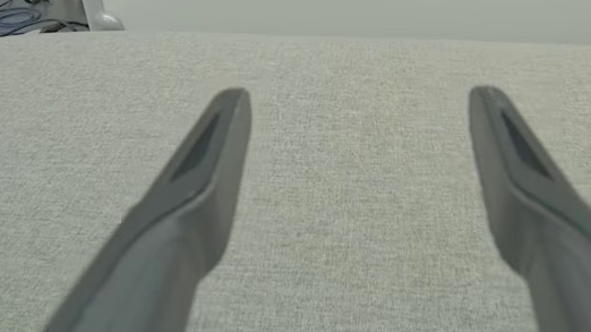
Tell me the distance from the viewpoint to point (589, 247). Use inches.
around 2.8 inches
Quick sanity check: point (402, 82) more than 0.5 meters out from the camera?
no
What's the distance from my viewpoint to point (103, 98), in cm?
around 36.6 centimeters
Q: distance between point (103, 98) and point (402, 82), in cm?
around 19.7 centimeters
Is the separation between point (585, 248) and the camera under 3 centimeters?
no
